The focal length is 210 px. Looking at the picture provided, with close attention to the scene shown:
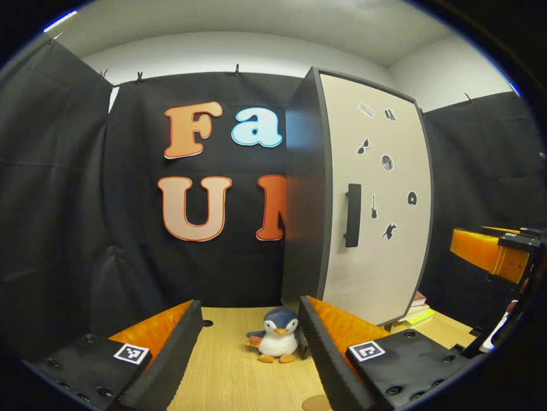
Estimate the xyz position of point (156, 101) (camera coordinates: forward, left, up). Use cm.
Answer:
(81.4, 59.3, 63.8)

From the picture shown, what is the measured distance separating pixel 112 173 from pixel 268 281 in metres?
0.95

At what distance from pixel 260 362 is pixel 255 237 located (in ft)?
1.95

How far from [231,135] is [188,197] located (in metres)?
0.39

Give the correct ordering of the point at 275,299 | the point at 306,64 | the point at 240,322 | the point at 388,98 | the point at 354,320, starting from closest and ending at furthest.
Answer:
the point at 354,320, the point at 388,98, the point at 240,322, the point at 275,299, the point at 306,64

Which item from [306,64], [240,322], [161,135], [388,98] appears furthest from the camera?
[306,64]

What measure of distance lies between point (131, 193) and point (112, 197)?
0.10m

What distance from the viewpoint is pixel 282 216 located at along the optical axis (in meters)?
0.90

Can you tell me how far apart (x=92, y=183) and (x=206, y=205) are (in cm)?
55.0

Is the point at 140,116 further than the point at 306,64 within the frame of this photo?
No

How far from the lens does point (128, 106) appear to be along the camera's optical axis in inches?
29.85

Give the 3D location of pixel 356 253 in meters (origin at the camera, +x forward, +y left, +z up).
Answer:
(0.442, -0.199, -0.125)

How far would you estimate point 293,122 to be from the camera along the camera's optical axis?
25.89 inches

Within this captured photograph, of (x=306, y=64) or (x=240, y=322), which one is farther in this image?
(x=306, y=64)

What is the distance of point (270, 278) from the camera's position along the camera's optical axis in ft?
2.97

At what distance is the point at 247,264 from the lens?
34.94 inches

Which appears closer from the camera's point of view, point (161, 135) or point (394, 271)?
point (394, 271)

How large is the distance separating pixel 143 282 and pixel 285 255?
2.359ft

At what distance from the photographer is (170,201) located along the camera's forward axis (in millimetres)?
827

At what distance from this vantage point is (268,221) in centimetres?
89.3

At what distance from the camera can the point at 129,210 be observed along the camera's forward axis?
771 millimetres

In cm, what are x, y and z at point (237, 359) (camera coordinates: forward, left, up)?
(47.7, 9.5, -57.0)

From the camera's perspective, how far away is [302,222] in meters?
0.58
